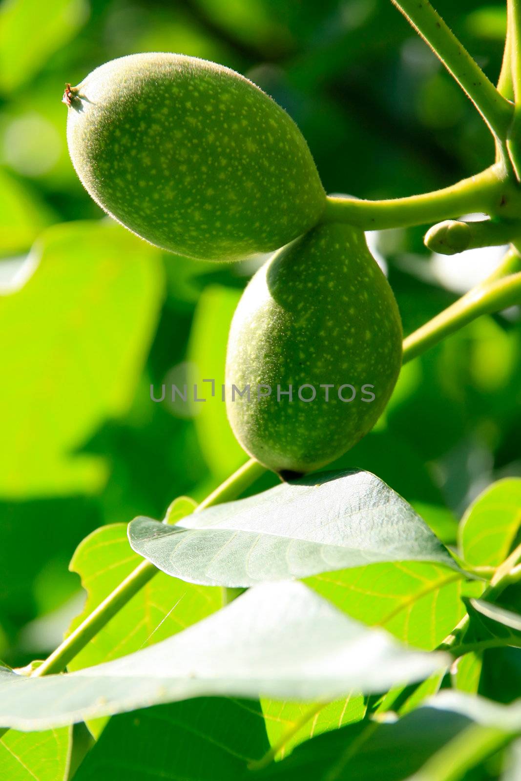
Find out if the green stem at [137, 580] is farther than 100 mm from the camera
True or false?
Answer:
True.
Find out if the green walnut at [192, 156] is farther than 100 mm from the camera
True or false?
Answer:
True.
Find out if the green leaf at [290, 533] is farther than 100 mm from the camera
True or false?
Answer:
True.
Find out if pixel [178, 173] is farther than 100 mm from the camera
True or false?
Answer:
True.
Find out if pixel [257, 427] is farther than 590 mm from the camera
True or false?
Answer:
False.
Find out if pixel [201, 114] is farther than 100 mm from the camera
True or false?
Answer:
True.
